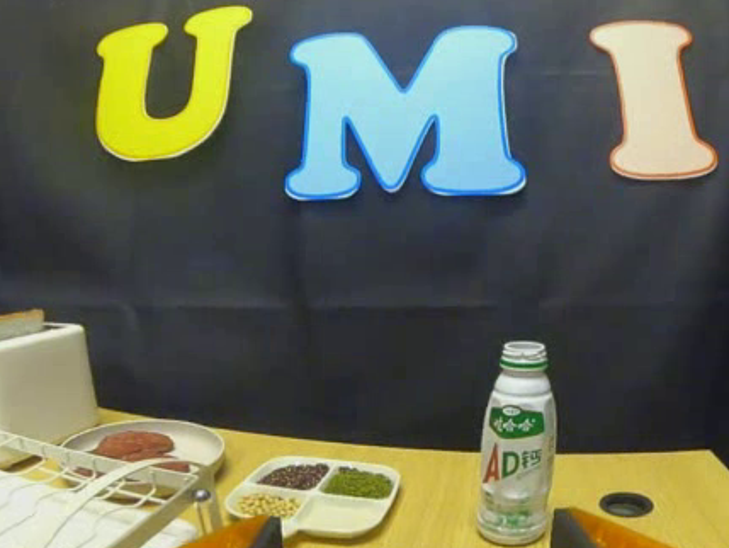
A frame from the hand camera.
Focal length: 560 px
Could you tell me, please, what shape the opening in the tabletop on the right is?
The opening in the tabletop is round.
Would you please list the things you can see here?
I can see a toaster with bread, a wire rack, a round plate of food, a divided dish of beans, a bottle, a table and three big letters on a dark backdrop.
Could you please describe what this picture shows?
A wooden table holds a toaster, a white wire rack, a plate of reddish-brown food, a divided dish of beans and a bottle, in front of a dark backdrop with large colourful letters.
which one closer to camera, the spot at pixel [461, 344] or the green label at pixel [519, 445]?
The green label at pixel [519, 445].
